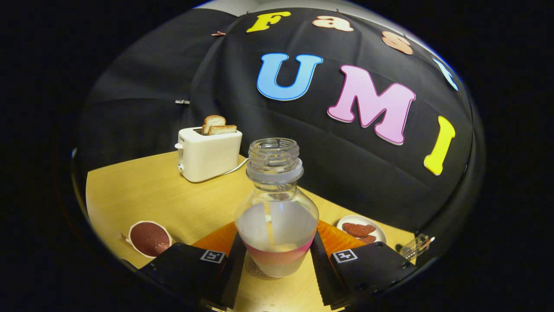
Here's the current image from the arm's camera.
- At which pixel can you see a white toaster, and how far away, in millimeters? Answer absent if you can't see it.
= (207, 157), 387 millimetres
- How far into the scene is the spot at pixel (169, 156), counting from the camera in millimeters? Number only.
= 493
